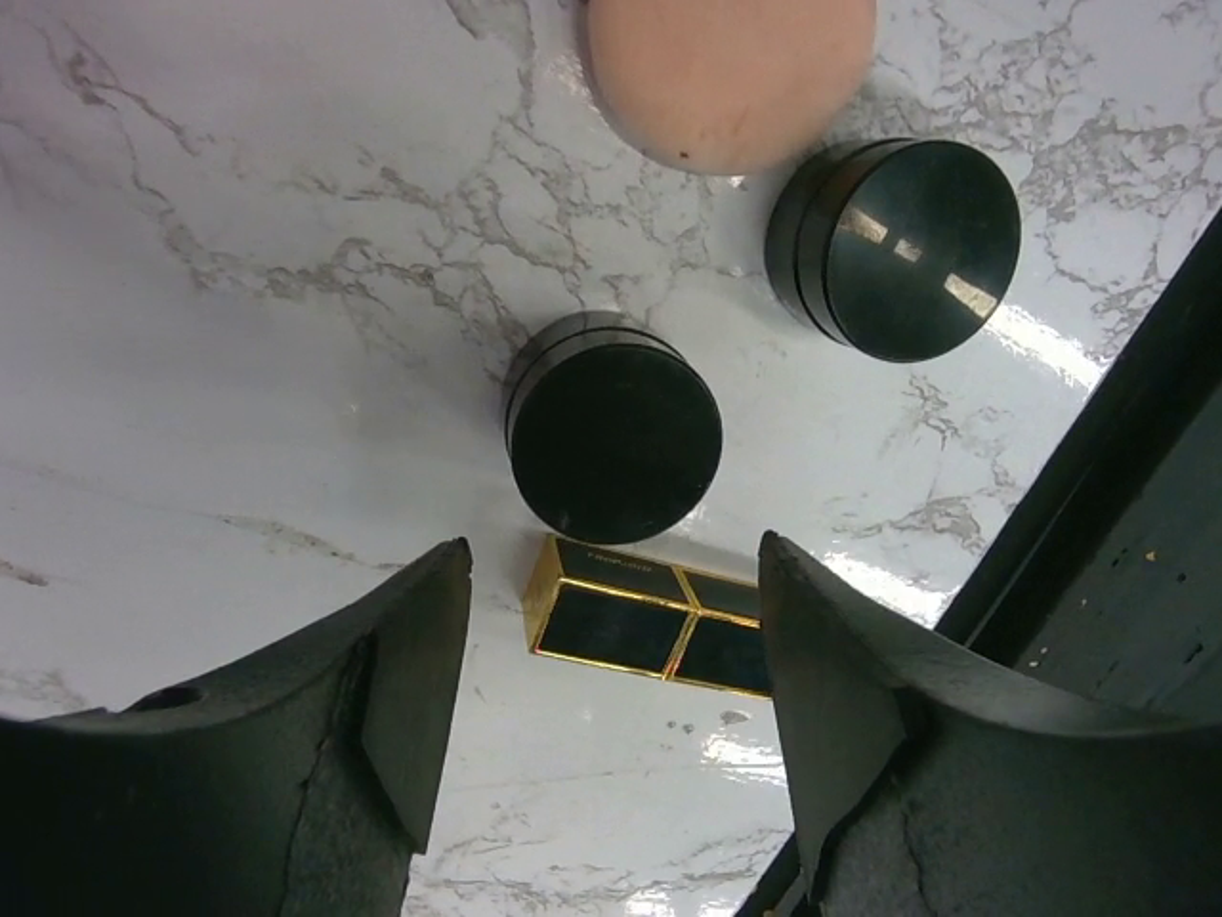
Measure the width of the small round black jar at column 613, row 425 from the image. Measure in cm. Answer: approx. 5.2 cm
